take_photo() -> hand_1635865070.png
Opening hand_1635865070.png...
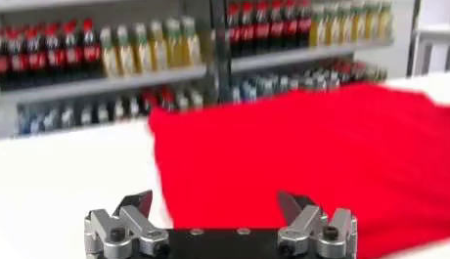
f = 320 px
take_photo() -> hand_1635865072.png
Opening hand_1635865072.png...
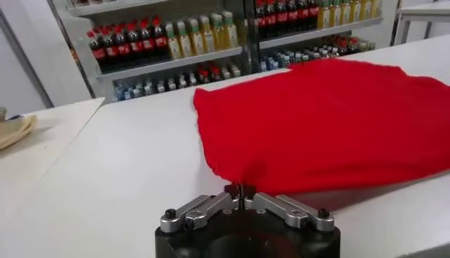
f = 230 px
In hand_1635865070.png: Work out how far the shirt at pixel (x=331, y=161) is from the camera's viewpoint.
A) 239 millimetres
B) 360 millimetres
B
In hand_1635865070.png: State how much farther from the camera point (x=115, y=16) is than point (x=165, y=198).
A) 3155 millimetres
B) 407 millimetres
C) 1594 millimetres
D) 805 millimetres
D
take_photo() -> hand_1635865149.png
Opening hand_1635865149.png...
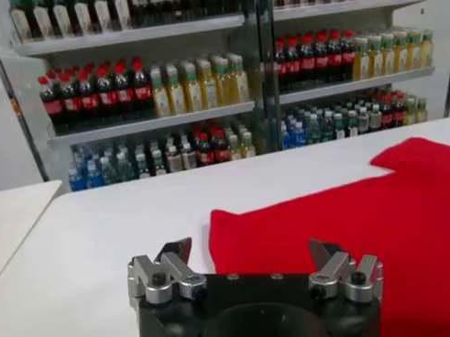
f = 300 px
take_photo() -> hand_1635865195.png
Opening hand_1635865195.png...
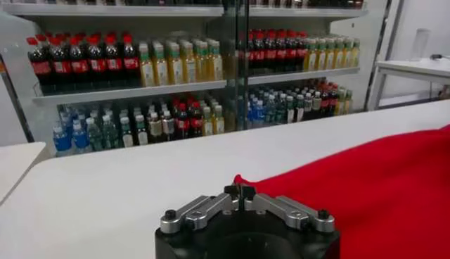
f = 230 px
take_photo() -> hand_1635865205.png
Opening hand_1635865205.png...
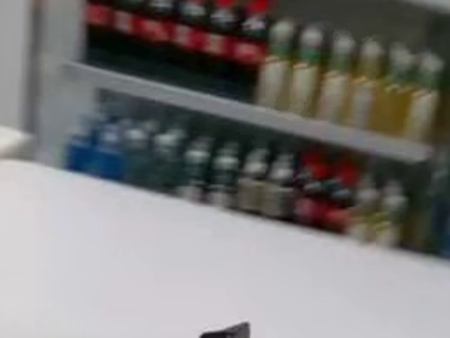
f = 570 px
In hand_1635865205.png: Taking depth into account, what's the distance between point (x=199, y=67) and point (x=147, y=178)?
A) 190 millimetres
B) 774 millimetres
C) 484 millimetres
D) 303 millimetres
D
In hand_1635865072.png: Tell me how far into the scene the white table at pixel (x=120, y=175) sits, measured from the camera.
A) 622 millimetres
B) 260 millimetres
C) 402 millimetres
C
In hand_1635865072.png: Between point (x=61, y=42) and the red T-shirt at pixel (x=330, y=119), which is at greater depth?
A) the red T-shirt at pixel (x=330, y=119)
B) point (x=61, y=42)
B
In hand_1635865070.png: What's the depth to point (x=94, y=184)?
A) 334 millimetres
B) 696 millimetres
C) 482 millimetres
A
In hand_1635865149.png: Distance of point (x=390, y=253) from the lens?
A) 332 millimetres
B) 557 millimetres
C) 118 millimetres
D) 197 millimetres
A
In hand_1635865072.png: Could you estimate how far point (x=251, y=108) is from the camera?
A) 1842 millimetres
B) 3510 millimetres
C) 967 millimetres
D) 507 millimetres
D
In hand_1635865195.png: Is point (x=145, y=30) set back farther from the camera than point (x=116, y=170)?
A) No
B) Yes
B
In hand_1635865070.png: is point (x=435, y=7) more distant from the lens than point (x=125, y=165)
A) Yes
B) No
A
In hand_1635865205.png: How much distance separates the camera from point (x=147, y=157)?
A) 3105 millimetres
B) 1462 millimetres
B
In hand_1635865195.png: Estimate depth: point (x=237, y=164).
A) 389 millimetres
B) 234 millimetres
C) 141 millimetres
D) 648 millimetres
A
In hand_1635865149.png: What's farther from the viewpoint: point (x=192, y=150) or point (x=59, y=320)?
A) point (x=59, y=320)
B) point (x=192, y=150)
B
